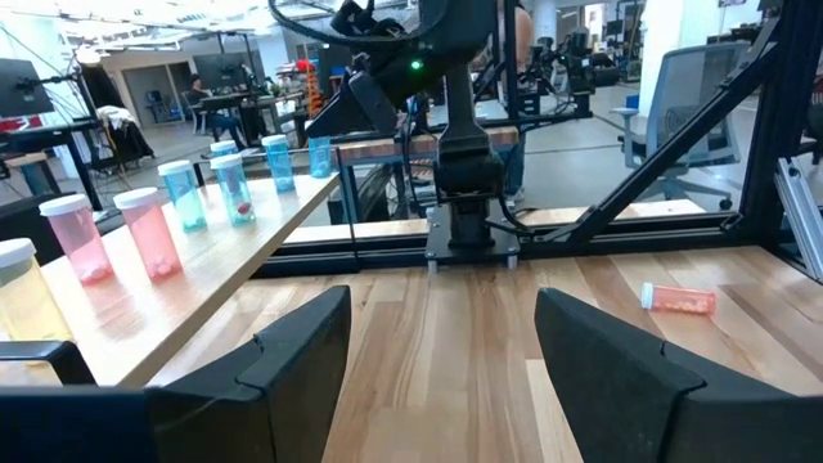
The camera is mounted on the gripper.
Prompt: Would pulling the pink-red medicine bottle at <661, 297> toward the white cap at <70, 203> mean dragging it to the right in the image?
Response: no

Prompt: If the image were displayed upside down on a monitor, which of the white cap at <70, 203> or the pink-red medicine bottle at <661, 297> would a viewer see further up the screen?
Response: the pink-red medicine bottle

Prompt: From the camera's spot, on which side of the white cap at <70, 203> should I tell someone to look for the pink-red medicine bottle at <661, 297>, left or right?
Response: right

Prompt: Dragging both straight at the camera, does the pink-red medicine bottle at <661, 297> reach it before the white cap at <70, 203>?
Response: no

